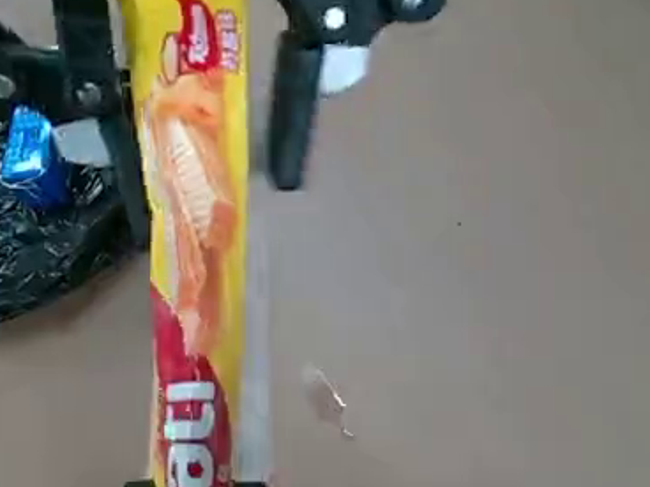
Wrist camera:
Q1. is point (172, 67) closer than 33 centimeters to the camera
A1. yes

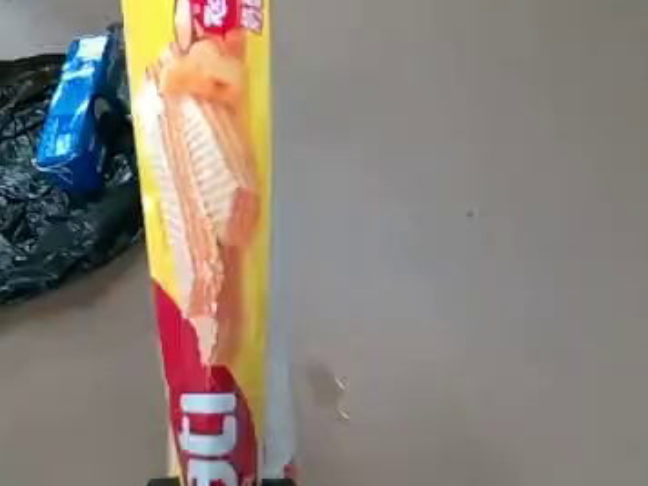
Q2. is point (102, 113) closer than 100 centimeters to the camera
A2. yes

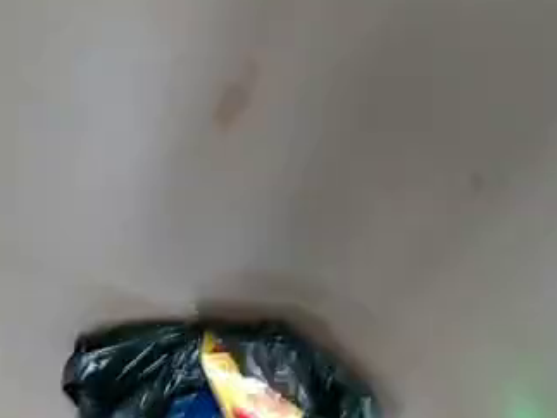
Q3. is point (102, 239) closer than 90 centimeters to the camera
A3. yes

